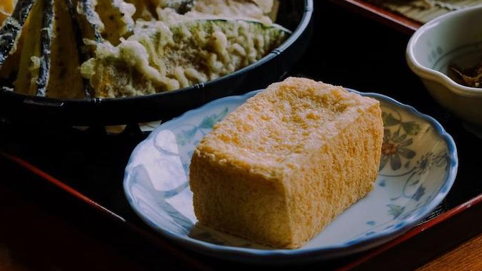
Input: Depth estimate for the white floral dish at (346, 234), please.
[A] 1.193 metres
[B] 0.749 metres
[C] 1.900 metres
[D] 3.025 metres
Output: [B] 0.749 metres
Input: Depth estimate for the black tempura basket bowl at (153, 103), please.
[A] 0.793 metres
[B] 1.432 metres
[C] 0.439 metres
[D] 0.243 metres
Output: [A] 0.793 metres
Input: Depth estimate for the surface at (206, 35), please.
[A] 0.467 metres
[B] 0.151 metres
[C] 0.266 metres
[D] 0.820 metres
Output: [D] 0.820 metres
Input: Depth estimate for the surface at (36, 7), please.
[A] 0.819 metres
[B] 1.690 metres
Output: [A] 0.819 metres
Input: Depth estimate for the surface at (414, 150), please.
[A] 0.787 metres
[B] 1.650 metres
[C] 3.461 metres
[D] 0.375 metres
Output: [A] 0.787 metres
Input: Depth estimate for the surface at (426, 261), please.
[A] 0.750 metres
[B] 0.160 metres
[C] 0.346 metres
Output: [A] 0.750 metres
